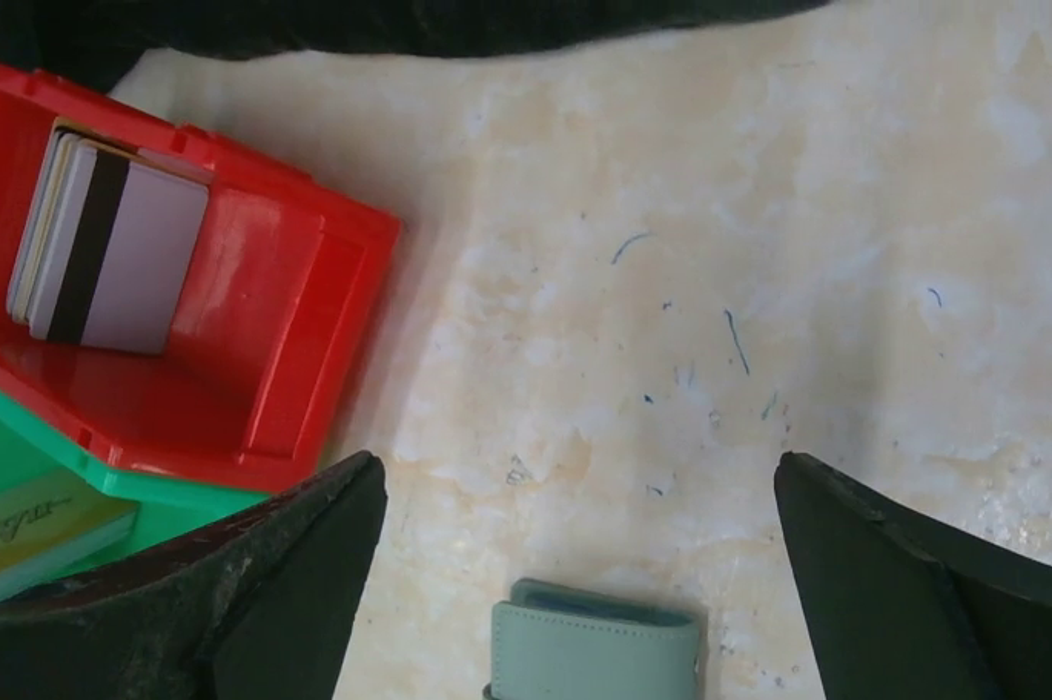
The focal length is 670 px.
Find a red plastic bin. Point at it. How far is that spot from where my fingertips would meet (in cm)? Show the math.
Where the fingertips would meet: at (583, 464), depth ≈ 14.9 cm
Red plastic bin: at (209, 413), depth ≈ 28.6 cm
Ahead = object depth - fingertip depth = 28.6 - 14.9 = 13.7 cm
Right of the fingertips ≈ -16.6 cm
Down from the fingertips ≈ -0.3 cm
Total distance = √(ahead² + right² + down²) = √(13.7² + (-16.6)² + (-0.3)²) = 21.5 cm
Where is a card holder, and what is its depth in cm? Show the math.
Pixel: (593, 653)
Edge pixels: (492, 657), (696, 662)
Span in pixels = √((696 - 492)² + (662 - 657)²) = 204 px
Physical span ≈ 7.8 cm
Distance from the camera = focal length · physical span / span in pixels = 670 · 7.8 / 204 = 25.6 cm
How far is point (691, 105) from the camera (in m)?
0.248
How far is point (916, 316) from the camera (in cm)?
22.0
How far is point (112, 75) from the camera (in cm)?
34.9
